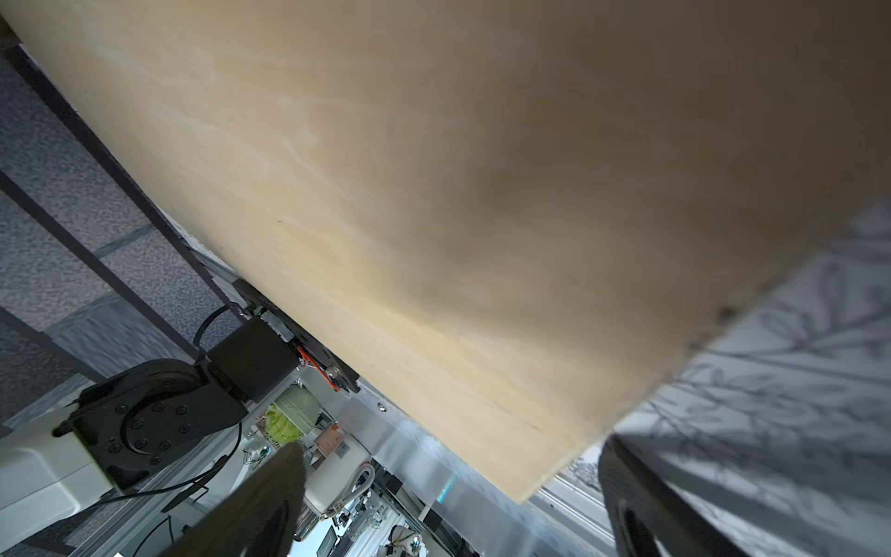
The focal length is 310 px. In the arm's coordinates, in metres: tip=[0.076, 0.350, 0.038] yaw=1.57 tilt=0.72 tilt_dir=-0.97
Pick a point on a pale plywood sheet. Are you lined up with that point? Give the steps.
Pale plywood sheet: pixel (502, 186)
Spot straight below the gripper: (500, 381)
Error right in the image ≈ -0.008 m
Error up in the image ≈ 0.072 m
Image right, in the arm's axes = (cos(yaw), sin(yaw)) = (cos(1.57), sin(1.57)) = (0.001, 1.000)
Image up, in the arm's axes = (-sin(yaw), cos(yaw)) = (-1.000, 0.001)
Move = error right * image right + error up * image up = -0.008 * (0.001, 1.000) + 0.072 * (-1.000, 0.001) = (-0.072, -0.008) m
New position = tip + move = (0.076, 0.350) + (-0.072, -0.008) = (0.004, 0.342) m
Distance to move = sqrt((-0.072)^2 + (-0.008)^2) = 0.072 m
Lined up (within 0.02 m)? 0.072 >= 0.02, so no
